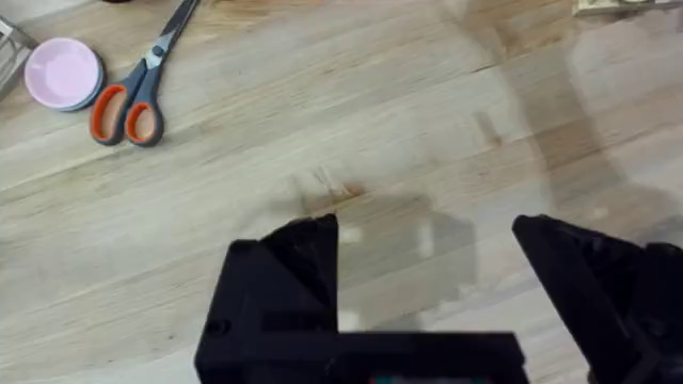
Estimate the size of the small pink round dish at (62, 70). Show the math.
Actual size ≈ 7.9 cm
Edge pixels: (37, 99), (88, 48)
Size in pixels = √((88 − 37)² + (99 − 48)²) = 72 px
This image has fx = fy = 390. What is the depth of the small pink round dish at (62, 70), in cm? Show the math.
Depth = focal length × actual size ÷ size in pixels = 390 × 7.9 ÷ 72 = 42.8 cm
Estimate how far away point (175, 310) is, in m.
0.42
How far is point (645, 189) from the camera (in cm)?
43.4
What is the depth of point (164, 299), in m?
0.42
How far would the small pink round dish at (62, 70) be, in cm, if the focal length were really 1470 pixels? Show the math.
Depth = focal length × actual size ÷ size in pixels = 1470 × 7.9 ÷ 72 = 161.3 cm
